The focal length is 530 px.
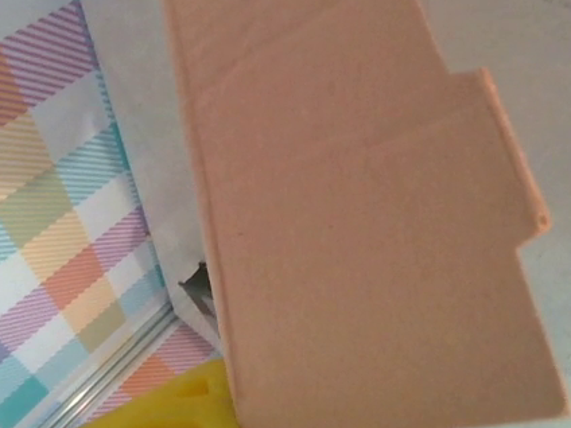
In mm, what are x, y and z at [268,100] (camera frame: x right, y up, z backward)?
(-3, 17, -77)

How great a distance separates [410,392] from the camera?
0.212 ft

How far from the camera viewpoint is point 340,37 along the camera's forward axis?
0.241 ft

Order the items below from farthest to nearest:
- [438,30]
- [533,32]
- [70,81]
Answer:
[70,81] → [438,30] → [533,32]

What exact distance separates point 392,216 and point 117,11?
44.8 cm

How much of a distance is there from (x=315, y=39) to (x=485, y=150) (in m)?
0.028

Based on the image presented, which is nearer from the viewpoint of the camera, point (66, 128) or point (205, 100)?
point (205, 100)

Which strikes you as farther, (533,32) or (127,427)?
(533,32)

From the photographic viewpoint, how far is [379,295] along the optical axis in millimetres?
67

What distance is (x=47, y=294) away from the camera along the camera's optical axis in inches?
28.67

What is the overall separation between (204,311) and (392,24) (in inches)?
26.53

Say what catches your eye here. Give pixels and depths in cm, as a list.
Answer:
- flat paper box (348, 207): 7.0 cm

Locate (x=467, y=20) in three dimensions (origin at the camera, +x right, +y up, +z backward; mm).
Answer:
(87, 92, -258)

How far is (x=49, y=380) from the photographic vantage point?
2.801ft

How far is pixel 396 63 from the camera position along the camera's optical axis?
0.070 meters

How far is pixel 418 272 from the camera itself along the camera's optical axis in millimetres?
66

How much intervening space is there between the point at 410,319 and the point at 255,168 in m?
0.029

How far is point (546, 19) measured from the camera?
0.235 m
